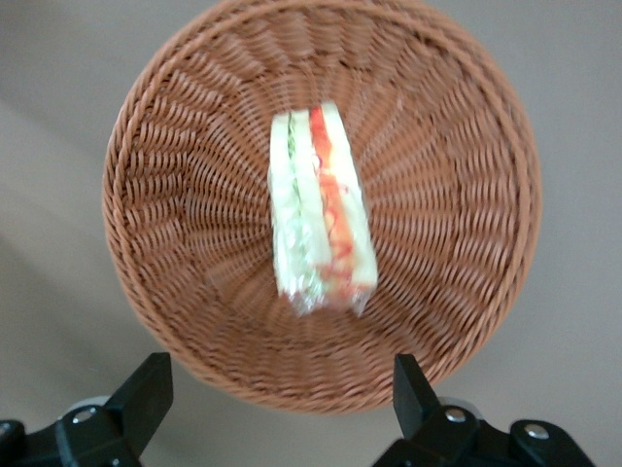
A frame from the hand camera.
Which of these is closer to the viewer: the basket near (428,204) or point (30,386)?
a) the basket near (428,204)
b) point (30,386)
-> a
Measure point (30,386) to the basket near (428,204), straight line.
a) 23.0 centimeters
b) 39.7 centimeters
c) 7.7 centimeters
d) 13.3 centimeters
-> b
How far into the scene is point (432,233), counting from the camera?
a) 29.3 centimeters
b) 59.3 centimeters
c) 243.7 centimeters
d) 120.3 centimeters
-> a
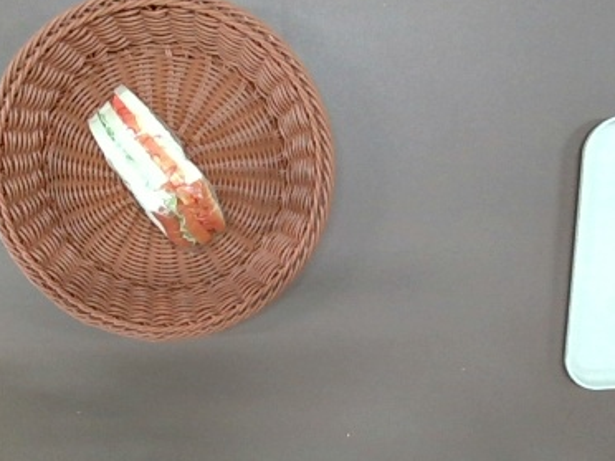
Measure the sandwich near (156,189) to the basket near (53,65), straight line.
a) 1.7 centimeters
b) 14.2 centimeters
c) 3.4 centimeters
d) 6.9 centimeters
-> b
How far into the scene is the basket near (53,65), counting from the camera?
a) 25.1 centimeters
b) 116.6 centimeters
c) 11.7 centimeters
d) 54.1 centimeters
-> d
